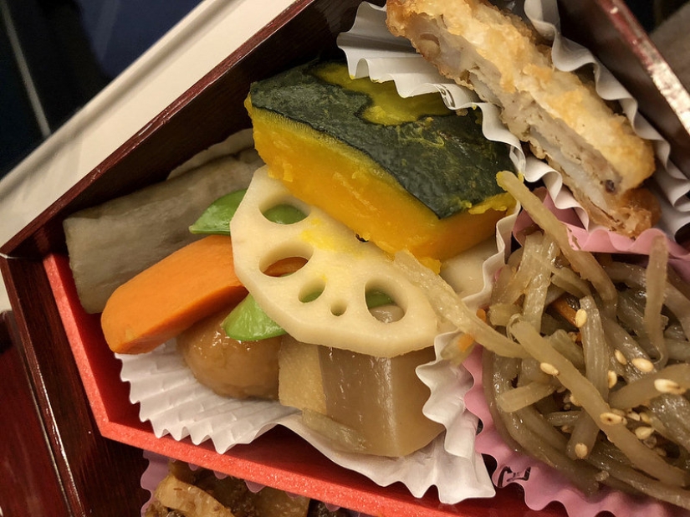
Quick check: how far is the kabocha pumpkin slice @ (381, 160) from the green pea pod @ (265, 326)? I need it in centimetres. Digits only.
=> 4.4
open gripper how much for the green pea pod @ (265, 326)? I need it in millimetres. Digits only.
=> 10
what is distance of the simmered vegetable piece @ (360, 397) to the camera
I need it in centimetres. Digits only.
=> 16.3
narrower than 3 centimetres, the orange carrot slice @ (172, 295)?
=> yes
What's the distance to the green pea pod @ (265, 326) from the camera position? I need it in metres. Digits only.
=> 0.171
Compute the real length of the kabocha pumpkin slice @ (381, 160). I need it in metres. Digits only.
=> 0.055
